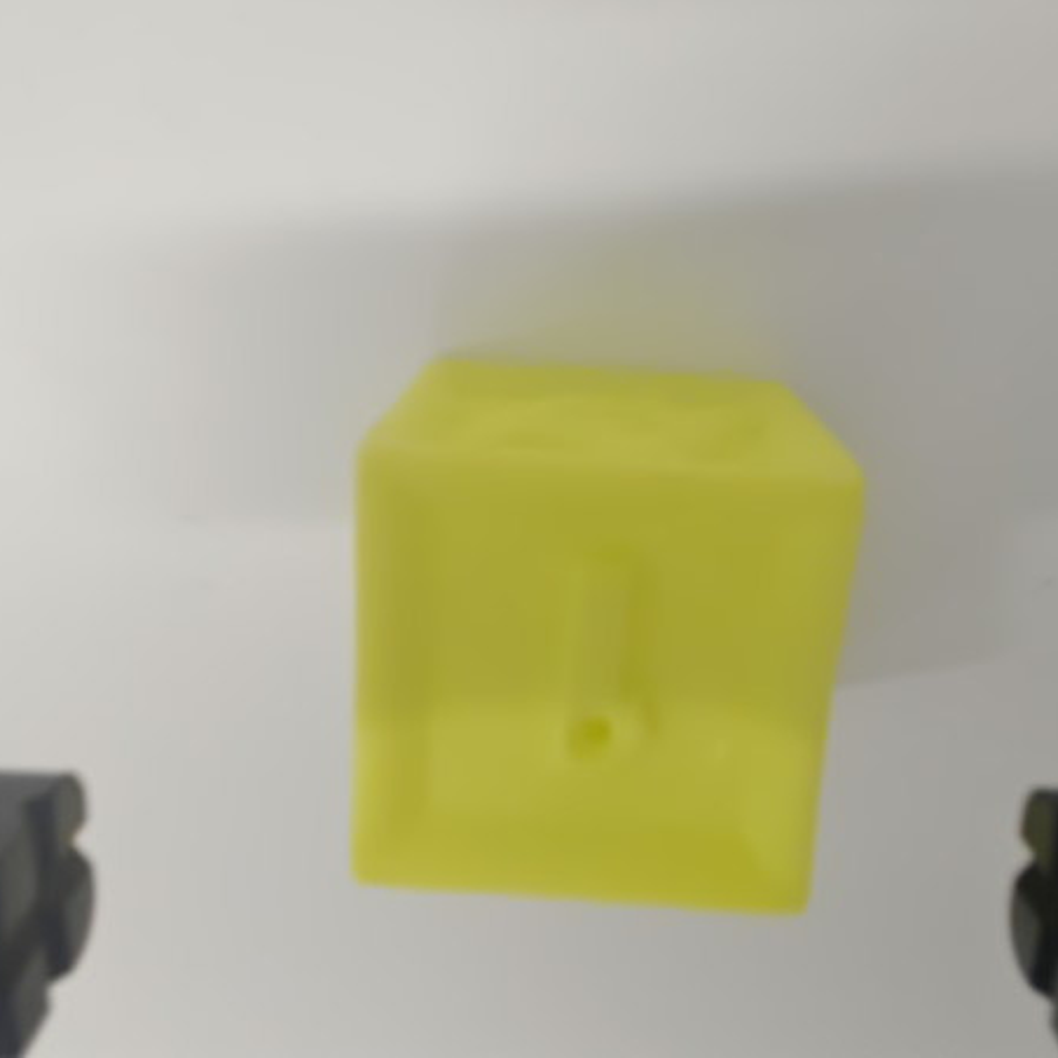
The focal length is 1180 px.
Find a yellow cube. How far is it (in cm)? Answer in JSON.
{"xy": [605, 555], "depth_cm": 13.4}
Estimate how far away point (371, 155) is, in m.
0.17
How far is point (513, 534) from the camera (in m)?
0.13
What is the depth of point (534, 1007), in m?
0.21
